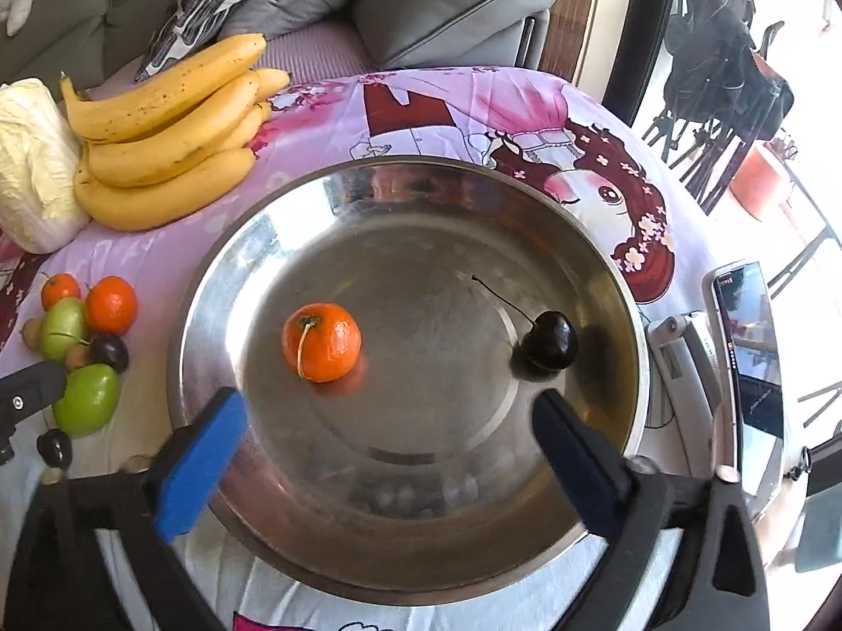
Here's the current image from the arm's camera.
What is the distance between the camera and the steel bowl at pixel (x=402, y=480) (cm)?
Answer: Depth: 14.7 centimetres.
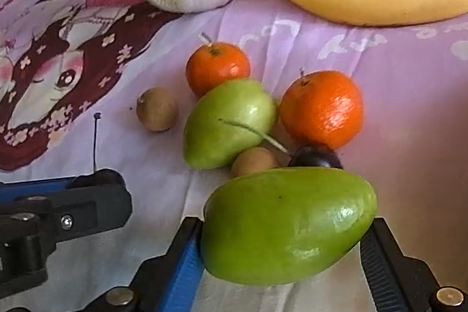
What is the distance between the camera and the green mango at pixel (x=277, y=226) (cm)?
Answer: Depth: 10.6 centimetres.
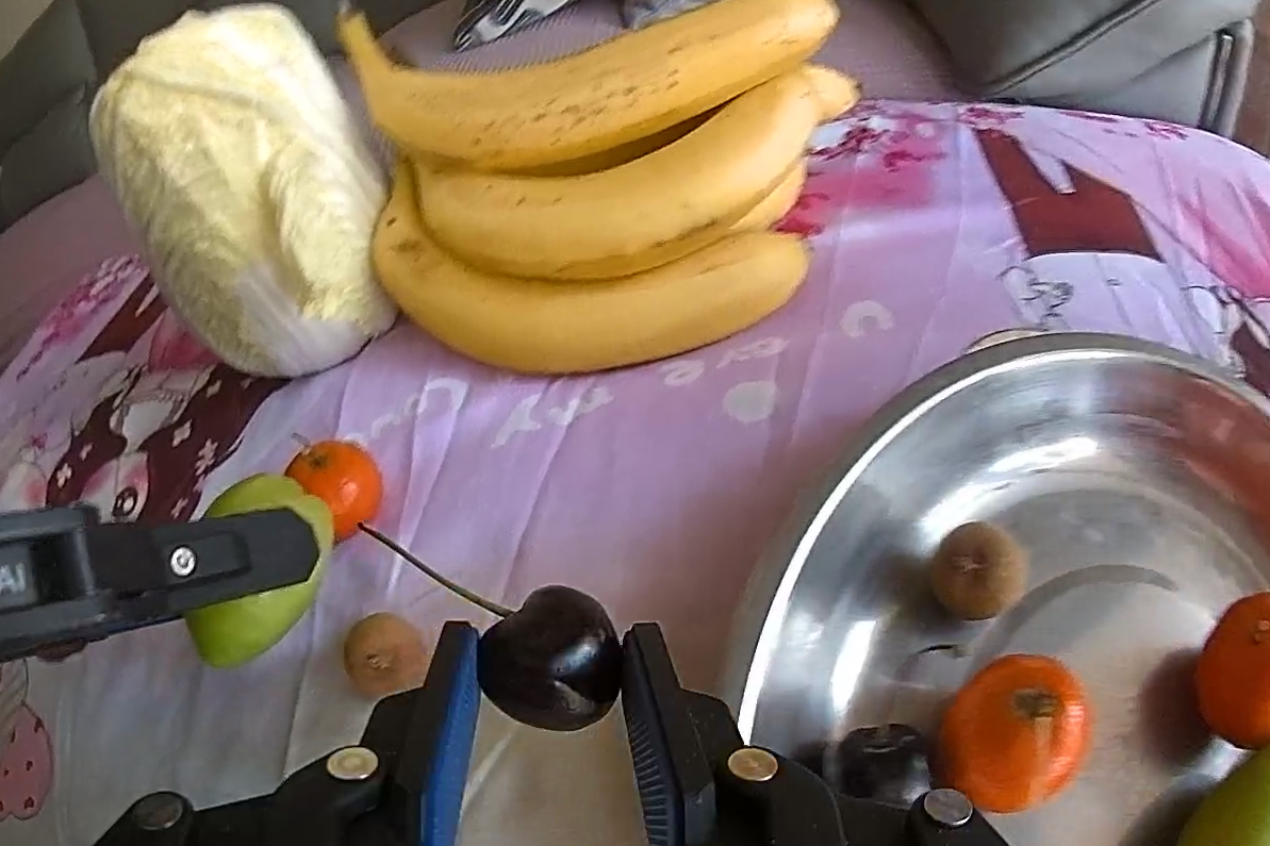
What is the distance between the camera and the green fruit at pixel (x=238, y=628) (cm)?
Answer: Depth: 14.9 centimetres.
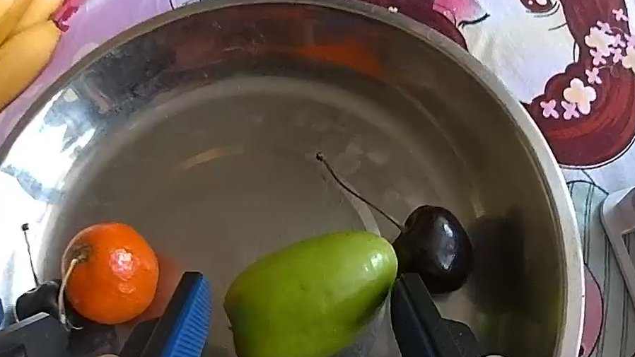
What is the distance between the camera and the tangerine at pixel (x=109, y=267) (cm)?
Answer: Depth: 13.6 centimetres.
